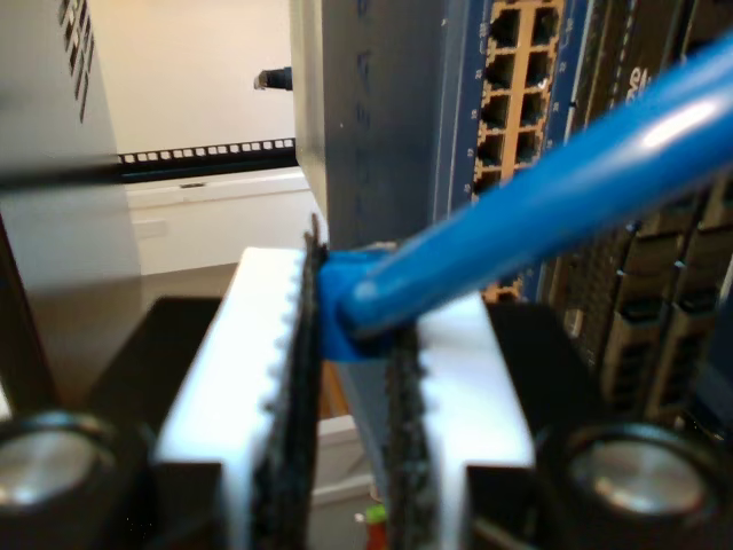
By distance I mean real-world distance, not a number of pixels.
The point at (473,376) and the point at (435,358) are 0.5 centimeters apart.
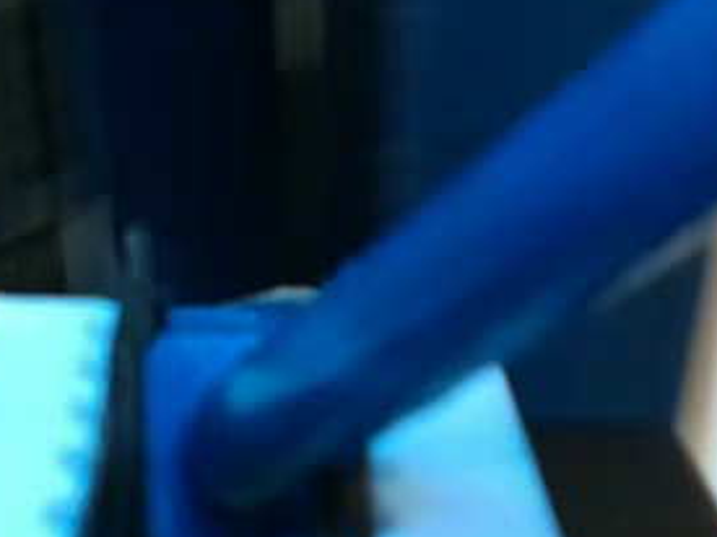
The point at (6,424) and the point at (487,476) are 2.7 centimeters apart.
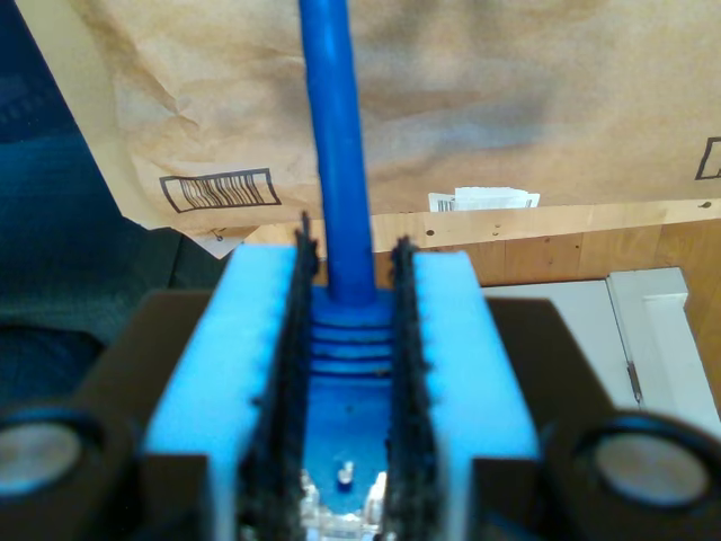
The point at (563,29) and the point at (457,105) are 7.2 centimeters apart.
